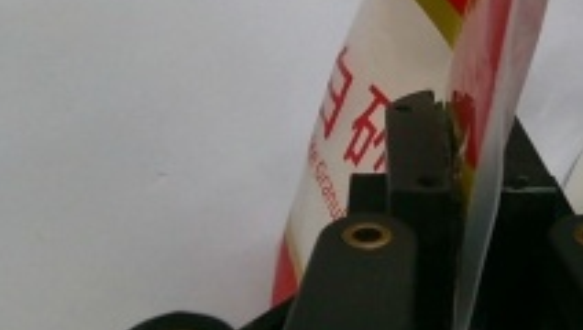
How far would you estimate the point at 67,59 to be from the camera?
249 millimetres

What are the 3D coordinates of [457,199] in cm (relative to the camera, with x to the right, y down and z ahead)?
(2.4, 0.5, 8.3)

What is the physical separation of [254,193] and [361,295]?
176 mm

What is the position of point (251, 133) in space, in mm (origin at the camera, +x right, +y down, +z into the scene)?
(-15, -13, 252)

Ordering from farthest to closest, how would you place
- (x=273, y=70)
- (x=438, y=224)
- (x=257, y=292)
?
(x=273, y=70)
(x=257, y=292)
(x=438, y=224)

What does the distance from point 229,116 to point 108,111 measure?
1.80 inches

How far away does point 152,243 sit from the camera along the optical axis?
0.222m

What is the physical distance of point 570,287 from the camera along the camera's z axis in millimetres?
65

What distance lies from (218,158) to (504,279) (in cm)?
17.3

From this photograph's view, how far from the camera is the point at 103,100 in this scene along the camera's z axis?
0.244 meters

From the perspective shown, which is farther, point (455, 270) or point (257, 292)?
point (257, 292)

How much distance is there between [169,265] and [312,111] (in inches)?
3.54

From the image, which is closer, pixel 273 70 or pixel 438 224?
pixel 438 224

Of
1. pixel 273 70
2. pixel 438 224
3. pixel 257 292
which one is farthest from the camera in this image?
pixel 273 70

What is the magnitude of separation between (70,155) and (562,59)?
256mm

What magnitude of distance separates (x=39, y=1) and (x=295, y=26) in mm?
107

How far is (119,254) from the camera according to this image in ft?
0.715

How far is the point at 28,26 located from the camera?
25.2 centimetres

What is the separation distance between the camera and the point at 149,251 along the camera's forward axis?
0.221 metres

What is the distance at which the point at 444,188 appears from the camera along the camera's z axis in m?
0.082

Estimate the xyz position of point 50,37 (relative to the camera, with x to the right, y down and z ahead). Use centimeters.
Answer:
(-9.4, -5.1, 25.2)

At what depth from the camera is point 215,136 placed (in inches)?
9.75
